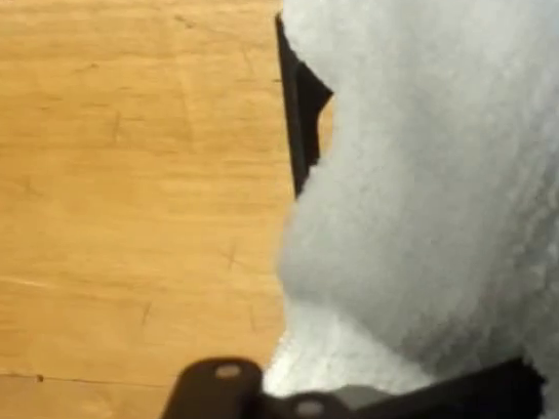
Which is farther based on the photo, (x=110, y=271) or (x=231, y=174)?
(x=110, y=271)

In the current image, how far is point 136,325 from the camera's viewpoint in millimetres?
448

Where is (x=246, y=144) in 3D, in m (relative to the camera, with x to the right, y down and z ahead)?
(-0.015, -0.031, 0.373)

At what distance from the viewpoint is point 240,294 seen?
0.416 metres

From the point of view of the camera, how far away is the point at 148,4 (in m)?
0.356

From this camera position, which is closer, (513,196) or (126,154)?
(513,196)

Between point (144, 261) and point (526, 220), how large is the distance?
32.3 cm

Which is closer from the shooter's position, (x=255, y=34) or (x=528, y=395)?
(x=528, y=395)

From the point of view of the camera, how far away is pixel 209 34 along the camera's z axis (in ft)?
1.160

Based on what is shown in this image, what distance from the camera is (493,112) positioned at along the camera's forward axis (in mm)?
125

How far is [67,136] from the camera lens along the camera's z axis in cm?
40.2

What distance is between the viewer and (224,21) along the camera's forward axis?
349 millimetres

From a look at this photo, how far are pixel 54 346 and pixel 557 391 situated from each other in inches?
15.58

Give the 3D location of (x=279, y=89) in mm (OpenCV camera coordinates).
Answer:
(1, -55, 356)

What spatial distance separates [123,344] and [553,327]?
365 millimetres

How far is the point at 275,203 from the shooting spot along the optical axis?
384 millimetres

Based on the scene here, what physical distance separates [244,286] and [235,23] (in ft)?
0.462

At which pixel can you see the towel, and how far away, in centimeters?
[481,106], 12.6 centimeters
